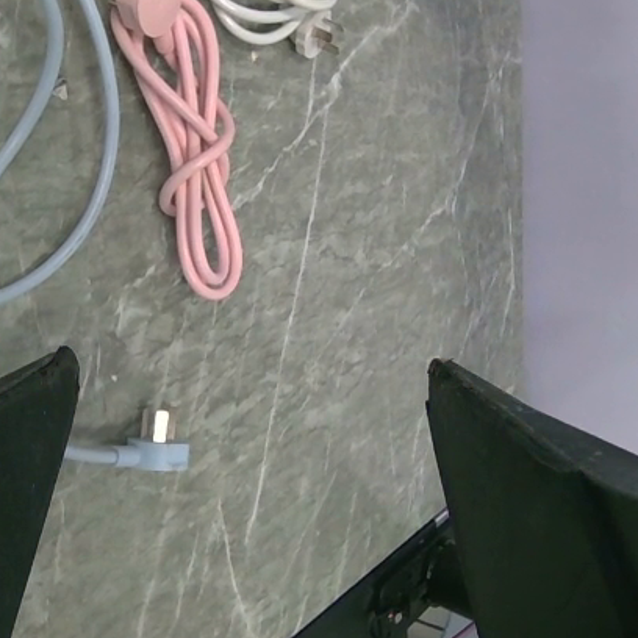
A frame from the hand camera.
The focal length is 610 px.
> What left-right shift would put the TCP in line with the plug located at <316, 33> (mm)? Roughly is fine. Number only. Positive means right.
31
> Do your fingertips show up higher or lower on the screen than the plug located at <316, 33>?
lower
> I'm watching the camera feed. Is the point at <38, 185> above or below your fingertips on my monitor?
above
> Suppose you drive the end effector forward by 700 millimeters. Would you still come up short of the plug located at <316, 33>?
no
